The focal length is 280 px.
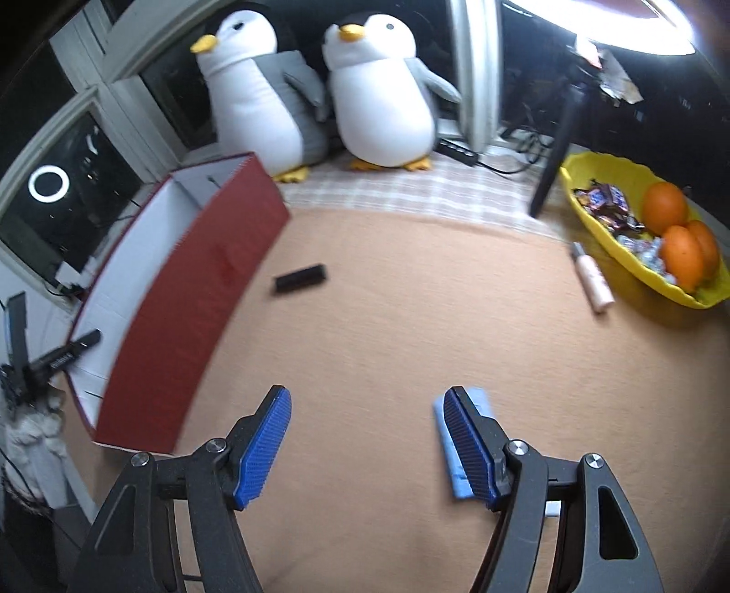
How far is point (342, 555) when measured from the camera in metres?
0.159

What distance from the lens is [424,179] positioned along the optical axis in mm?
312

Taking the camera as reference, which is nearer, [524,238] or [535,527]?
[535,527]

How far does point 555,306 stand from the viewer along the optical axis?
21.1 cm

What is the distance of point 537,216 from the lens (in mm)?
256

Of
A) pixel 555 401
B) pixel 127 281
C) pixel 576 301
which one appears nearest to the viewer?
pixel 555 401

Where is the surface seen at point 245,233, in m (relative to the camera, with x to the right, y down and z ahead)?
(-0.124, -0.085, 0.260)

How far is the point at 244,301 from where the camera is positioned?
0.922 ft

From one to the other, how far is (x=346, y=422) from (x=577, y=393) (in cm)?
19.1

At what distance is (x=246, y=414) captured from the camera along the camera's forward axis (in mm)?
226

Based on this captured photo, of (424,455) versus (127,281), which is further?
(127,281)

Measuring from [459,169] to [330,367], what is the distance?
0.288 meters

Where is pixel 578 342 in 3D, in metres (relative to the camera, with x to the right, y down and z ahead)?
(0.182, 0.022, 0.192)

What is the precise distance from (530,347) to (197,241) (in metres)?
0.297

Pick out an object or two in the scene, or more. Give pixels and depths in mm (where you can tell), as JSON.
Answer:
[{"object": "pink tube", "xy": [593, 283], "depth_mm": 195}, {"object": "yellow bowl", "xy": [607, 246]}, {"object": "black bar", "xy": [300, 278], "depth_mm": 262}, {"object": "dark stand leg", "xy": [554, 151], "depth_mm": 201}, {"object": "box", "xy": [196, 292], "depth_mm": 223}]

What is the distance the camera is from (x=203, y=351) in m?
0.245

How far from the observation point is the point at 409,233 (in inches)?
10.89

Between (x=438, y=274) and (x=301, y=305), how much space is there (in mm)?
131
